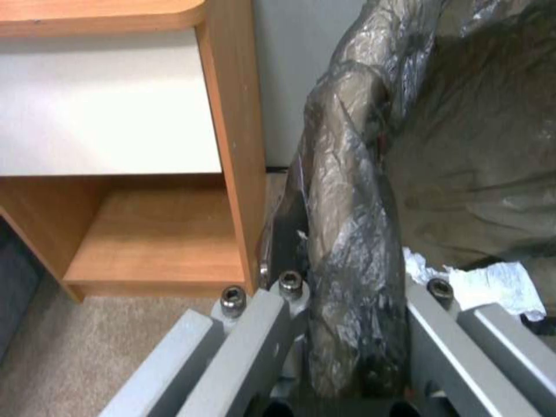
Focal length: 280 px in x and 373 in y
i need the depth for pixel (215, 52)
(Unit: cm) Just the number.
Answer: 30.3
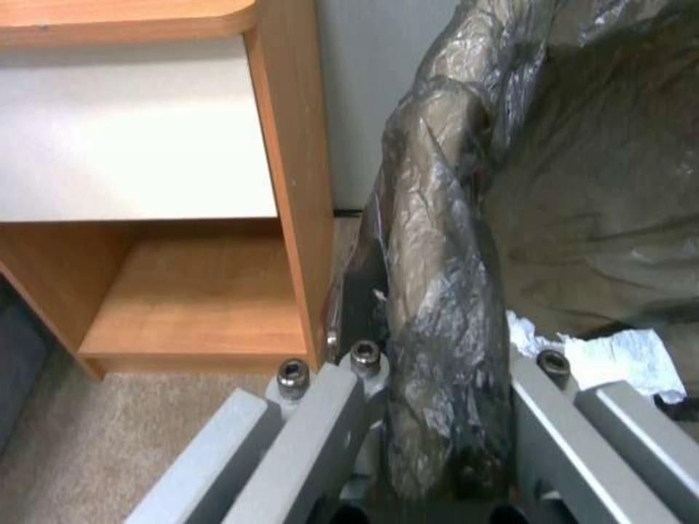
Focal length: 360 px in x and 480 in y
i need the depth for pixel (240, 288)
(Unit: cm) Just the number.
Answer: 60.9
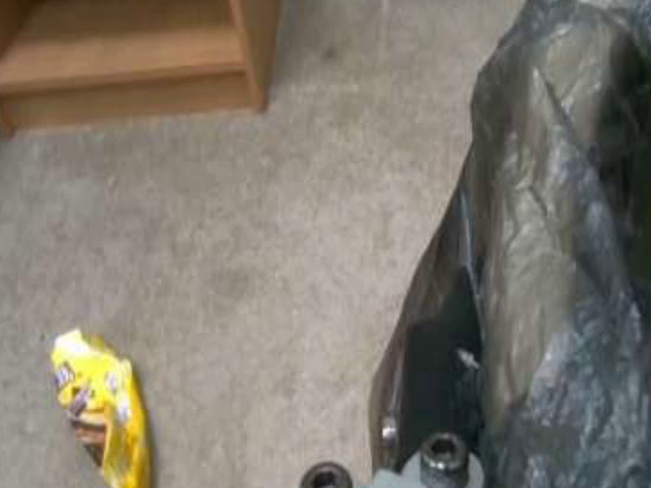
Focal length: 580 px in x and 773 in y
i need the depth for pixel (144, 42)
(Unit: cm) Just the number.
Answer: 94.7
